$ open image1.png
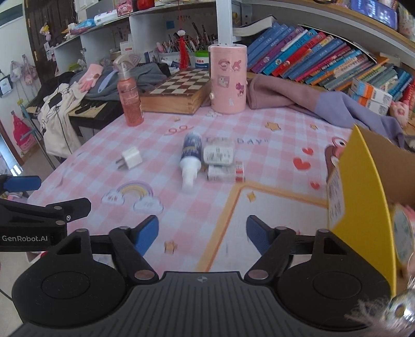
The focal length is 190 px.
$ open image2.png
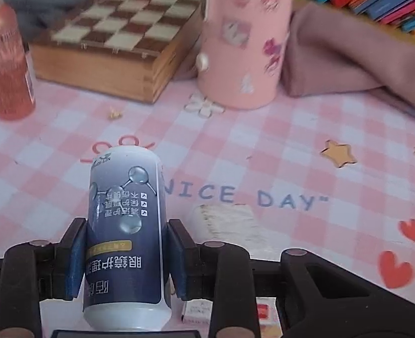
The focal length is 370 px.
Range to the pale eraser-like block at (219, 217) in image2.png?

25.5 centimeters

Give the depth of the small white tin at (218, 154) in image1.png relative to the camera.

28.5 centimeters

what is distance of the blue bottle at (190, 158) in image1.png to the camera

28.6 centimeters

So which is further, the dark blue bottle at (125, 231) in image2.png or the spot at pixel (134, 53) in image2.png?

the spot at pixel (134, 53) in image2.png

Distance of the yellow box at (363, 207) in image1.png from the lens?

13.7 centimeters

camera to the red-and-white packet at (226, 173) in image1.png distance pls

28.4 centimeters

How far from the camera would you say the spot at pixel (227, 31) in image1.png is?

44.5 centimeters

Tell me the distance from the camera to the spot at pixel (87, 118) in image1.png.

49.7 centimeters

